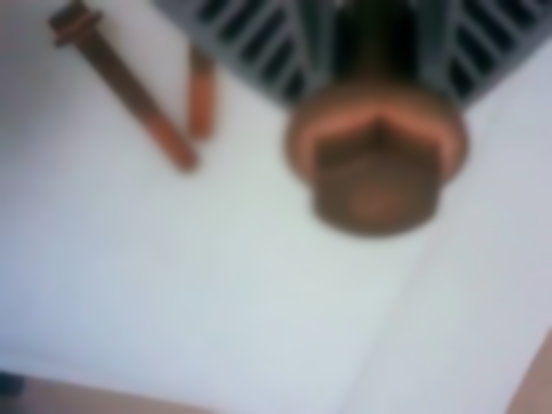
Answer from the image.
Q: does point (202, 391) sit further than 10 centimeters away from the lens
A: yes
